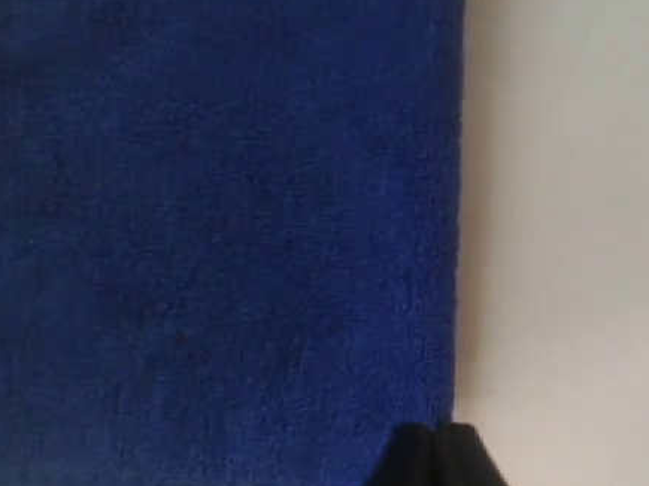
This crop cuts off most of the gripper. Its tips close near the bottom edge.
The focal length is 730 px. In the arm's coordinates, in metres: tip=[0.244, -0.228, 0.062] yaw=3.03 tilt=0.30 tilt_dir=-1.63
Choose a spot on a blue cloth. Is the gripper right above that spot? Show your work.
Blue cloth: pixel (206, 146)
Spot straight below the gripper: (434, 419)
Gap right in the picture ≈ -0.050 m
Gap up in the picture ≈ 0.058 m
Picture right, in the arm's axes = (cos(yaw), sin(yaw)) = (cos(3.03), sin(3.03)) = (-0.994, 0.111)
Picture up, in the arm's axes = (-sin(yaw), cos(yaw)) = (-0.111, -0.994)
Move = gap right × picture right + gap up × picture up = -0.050 × (-0.994, 0.111) + 0.058 × (-0.111, -0.994) = (0.043, -0.063) m
Target = tip + move = (0.244, -0.228) + (0.043, -0.063) = (0.287, -0.291) m
Length of the move = √(0.043² + (-0.063)²) = 0.076 m
Lined up (within 0.02 m)? 0.076 ≥ 0.02, so no
